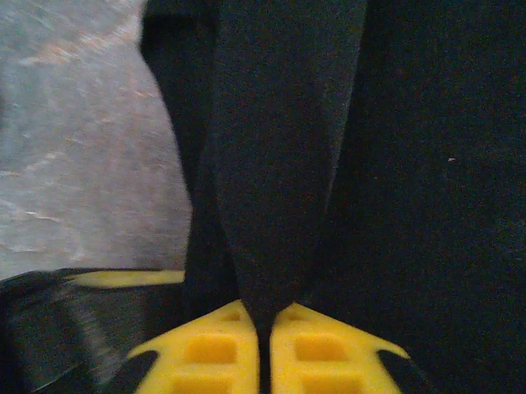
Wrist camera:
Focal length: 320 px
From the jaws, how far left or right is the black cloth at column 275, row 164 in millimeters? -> right: 2 mm
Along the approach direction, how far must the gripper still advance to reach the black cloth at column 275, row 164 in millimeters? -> approx. 20 mm
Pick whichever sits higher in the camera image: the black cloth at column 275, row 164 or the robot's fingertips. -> the black cloth at column 275, row 164
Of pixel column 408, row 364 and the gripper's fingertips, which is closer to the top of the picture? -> the gripper's fingertips
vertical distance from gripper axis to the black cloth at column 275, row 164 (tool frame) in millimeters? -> up: 39 mm
